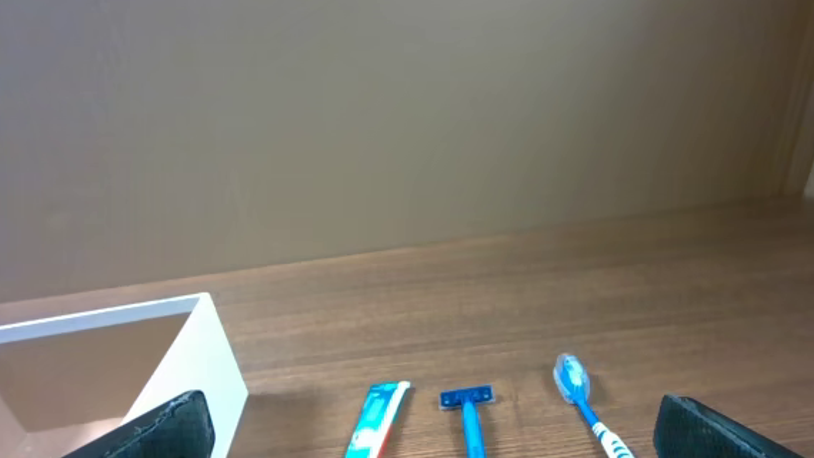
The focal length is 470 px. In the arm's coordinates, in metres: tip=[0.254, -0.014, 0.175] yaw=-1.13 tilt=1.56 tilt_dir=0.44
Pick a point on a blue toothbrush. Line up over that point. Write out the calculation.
Blue toothbrush: at (571, 380)
Going straight down, the gripper lands: below the picture
Offset right in the picture ≈ 0.073 m
Offset up in the picture ≈ 0.197 m
Picture right, in the arm's axes = (cos(yaw), sin(yaw)) = (cos(-1.13), sin(-1.13)) = (0.427, -0.904)
Picture up, in the arm's axes = (-sin(yaw), cos(yaw)) = (0.904, 0.427)
Move = offset right × picture right + offset up × picture up = 0.073 × (0.427, -0.904) + 0.197 × (0.904, 0.427) = (0.209, 0.018) m
Goal = tip + move = (0.254, -0.014) + (0.209, 0.018) = (0.463, 0.004) m
Distance to move = √(0.209² + 0.018²) = 0.210 m
Already lined up (within 0.02 m)? 0.210 ≥ 0.02, so no
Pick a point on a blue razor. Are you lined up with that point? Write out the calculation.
Blue razor: at (464, 397)
Going straight down, the gripper lands: below the picture
Offset right in the picture ≈ -0.007 m
Offset up in the picture ≈ 0.198 m
Picture right, in the arm's axes = (cos(yaw), sin(yaw)) = (cos(-1.13), sin(-1.13)) = (0.427, -0.904)
Picture up, in the arm's axes = (-sin(yaw), cos(yaw)) = (0.904, 0.427)
Move = offset right × picture right + offset up × picture up = -0.007 × (0.427, -0.904) + 0.198 × (0.904, 0.427) = (0.176, 0.091) m
Goal = tip + move = (0.254, -0.014) + (0.176, 0.091) = (0.430, 0.077) m
Distance to move = √(0.176² + 0.091²) = 0.198 m
Lined up (within 0.02 m)? 0.198 ≥ 0.02, so no
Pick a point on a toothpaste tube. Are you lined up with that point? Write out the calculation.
Toothpaste tube: at (384, 395)
Going straight down, the gripper lands: below the picture
Offset right in the picture ≈ -0.069 m
Offset up in the picture ≈ 0.202 m
Picture right, in the arm's axes = (cos(yaw), sin(yaw)) = (cos(-1.13), sin(-1.13)) = (0.427, -0.904)
Picture up, in the arm's axes = (-sin(yaw), cos(yaw)) = (0.904, 0.427)
Move = offset right × picture right + offset up × picture up = -0.069 × (0.427, -0.904) + 0.202 × (0.904, 0.427) = (0.153, 0.149) m
Goal = tip + move = (0.254, -0.014) + (0.153, 0.149) = (0.407, 0.135) m
Distance to move = √(0.153² + 0.149²) = 0.214 m
Lined up (within 0.02 m)? 0.214 ≥ 0.02, so no
